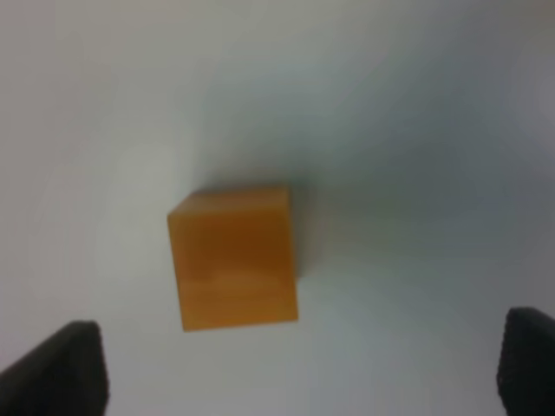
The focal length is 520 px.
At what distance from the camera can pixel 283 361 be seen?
21.4 cm

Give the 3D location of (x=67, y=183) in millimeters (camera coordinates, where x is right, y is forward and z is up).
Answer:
(-81, 205, 11)

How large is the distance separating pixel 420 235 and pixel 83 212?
0.132 m

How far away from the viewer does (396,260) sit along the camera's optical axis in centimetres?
20.5

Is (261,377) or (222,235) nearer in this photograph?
(222,235)

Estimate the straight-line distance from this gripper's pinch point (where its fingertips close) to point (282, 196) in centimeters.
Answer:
7.6

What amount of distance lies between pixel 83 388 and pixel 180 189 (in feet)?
0.344

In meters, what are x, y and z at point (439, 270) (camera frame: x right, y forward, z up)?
(0.064, 0.205, -0.023)

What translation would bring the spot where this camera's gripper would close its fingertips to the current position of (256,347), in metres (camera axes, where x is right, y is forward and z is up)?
(-0.012, 0.094, -0.025)

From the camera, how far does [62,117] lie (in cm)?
20.1

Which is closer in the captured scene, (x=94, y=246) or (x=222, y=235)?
(x=222, y=235)

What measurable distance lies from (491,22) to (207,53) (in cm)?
10.3

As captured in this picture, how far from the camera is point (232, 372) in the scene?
215 mm

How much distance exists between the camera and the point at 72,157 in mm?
203

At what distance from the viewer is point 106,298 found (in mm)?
212

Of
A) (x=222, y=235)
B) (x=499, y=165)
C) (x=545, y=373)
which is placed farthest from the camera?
(x=499, y=165)

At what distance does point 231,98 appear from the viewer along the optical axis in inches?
7.76

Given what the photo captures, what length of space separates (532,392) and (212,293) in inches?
4.02

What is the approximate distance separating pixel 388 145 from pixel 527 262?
0.071 meters

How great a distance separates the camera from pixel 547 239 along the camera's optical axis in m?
0.202

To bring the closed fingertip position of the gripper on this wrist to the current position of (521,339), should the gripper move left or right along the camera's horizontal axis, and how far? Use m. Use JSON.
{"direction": "right", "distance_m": 0.045}

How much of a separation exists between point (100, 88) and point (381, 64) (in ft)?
0.345

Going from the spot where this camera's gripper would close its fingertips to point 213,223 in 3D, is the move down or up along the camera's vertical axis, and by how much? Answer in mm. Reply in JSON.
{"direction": "up", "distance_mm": 27}

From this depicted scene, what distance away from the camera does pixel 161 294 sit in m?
0.211

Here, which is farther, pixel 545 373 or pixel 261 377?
pixel 261 377

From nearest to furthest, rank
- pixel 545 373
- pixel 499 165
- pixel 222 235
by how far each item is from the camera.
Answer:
pixel 545 373, pixel 222 235, pixel 499 165

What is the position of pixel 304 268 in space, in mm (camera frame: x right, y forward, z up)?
(12, 207, -23)
